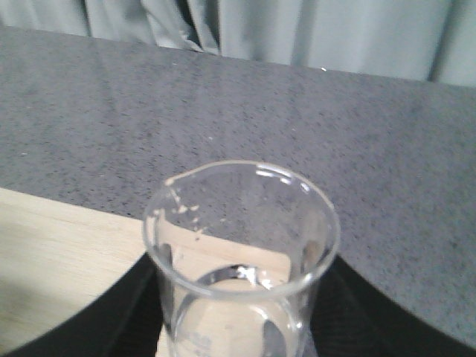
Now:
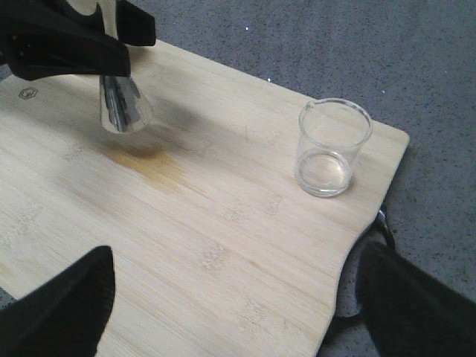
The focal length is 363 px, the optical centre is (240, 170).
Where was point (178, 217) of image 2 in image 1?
out of view
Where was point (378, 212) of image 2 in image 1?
out of view
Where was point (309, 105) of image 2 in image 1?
hidden
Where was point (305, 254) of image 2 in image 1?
out of view
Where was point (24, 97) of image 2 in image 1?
out of view
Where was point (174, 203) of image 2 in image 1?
out of view
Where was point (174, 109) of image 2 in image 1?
[2, 288]
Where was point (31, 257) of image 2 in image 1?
out of view
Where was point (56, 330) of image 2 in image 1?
on the gripper
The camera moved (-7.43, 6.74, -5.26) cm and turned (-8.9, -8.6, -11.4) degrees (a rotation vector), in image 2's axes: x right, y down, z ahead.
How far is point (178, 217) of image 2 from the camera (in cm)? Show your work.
In image 1: out of view, so can't triangulate
Estimated depth ≈ 27.2 cm
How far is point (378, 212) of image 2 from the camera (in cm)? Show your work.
In image 1: out of view, so can't triangulate
Estimated depth ≈ 27.7 cm
